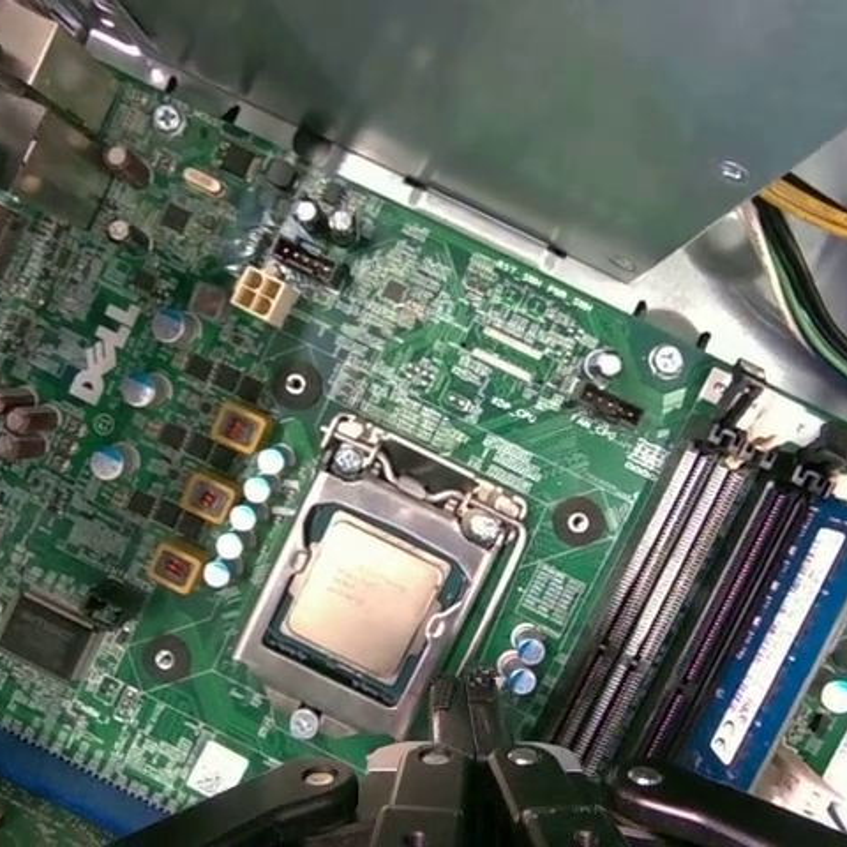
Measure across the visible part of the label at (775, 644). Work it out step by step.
Physical span ~ 5.4 cm
Endpoints: (718, 758), (834, 531)
Apparent span = sqrt((834 - 718)**2 + (758 - 531)**2) = 255 px
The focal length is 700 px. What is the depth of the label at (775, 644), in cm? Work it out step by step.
Distance from the camera = focal length * physical span / apparent span = 700 * 5.4 / 255 = 14.8 cm
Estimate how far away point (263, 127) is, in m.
0.177
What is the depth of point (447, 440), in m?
0.168
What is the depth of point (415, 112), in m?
0.134
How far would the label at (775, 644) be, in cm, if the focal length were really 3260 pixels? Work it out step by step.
Distance from the camera = focal length * physical span / apparent span = 3260 * 5.4 / 255 = 69.0 cm
